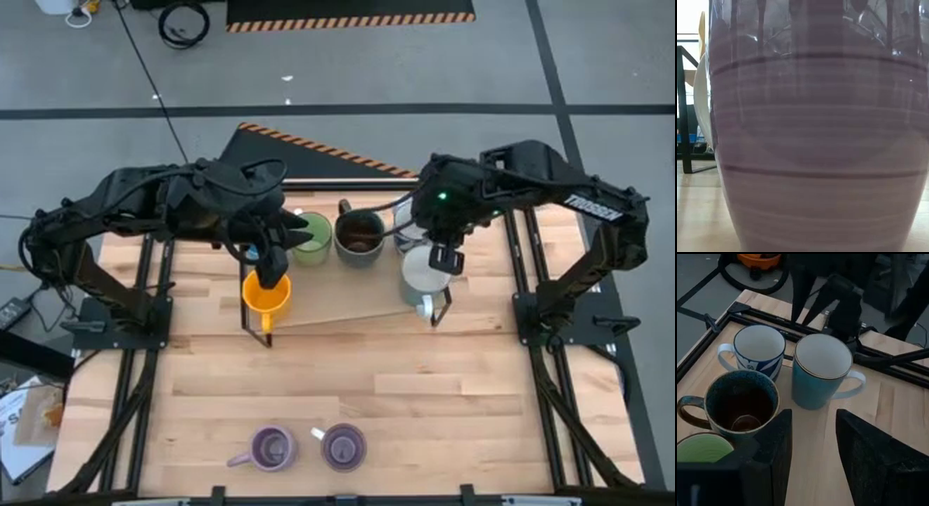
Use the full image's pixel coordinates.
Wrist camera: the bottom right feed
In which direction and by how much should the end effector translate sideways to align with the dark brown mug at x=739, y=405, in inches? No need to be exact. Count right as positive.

-4

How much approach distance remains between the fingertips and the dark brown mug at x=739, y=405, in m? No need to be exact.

0.24

